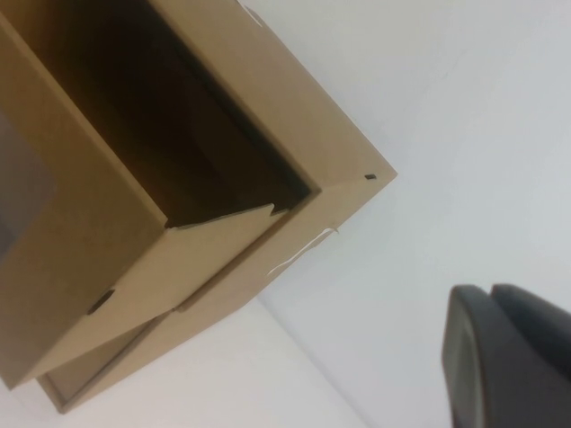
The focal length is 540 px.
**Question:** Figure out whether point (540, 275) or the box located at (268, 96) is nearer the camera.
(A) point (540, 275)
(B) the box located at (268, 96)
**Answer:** B

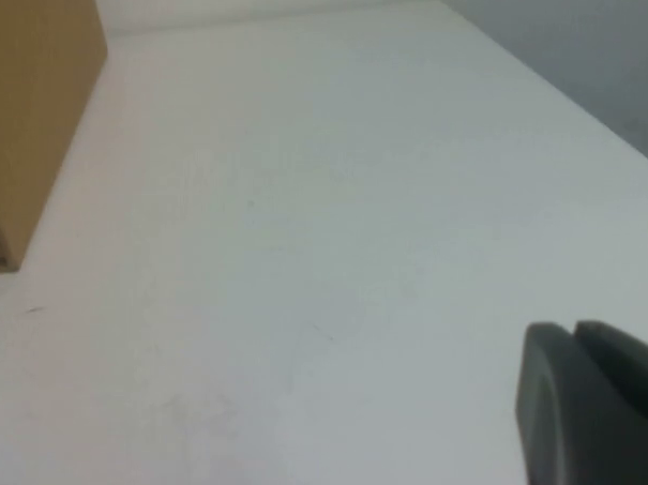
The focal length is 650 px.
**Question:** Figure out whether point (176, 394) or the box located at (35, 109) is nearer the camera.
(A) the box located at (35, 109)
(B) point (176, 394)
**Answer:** B

